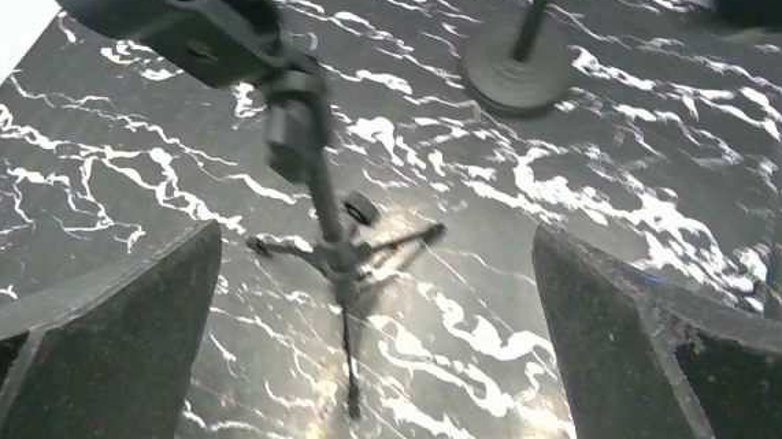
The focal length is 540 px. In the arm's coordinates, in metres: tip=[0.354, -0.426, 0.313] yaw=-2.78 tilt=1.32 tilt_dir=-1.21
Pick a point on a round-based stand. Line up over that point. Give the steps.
Round-based stand: at (516, 89)
Spot straight below the gripper: (378, 358)
Offset right in the picture: about 0.125 m
Offset up in the picture: about 0.231 m
Picture right, in the arm's axes = (cos(yaw), sin(yaw)) = (cos(-2.78), sin(-2.78)) = (-0.935, -0.354)
Picture up, in the arm's axes = (-sin(yaw), cos(yaw)) = (0.354, -0.935)
Move = offset right * picture right + offset up * picture up = 0.125 * (-0.935, -0.354) + 0.231 * (0.354, -0.935) = (-0.035, -0.260) m
New position = tip + move = (0.354, -0.426) + (-0.035, -0.260) = (0.319, -0.686) m
Length of the move = sqrt((-0.035)^2 + (-0.260)^2) = 0.262 m
Lined up to begin with (within 0.02 m)? 0.262 >= 0.02, so no
